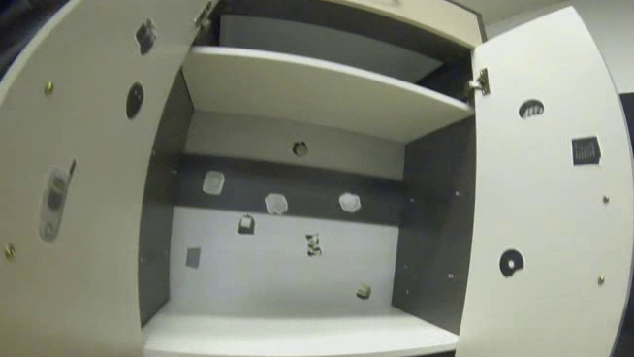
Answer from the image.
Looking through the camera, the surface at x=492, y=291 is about 341mm away.
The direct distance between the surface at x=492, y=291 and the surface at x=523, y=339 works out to 90mm.
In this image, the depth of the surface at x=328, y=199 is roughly 653mm.
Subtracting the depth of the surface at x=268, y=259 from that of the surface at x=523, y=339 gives -336mm.
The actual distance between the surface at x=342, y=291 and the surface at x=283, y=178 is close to 300mm.
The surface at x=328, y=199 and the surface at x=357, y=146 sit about 156mm from each other.
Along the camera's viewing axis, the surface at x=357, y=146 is 698mm out.
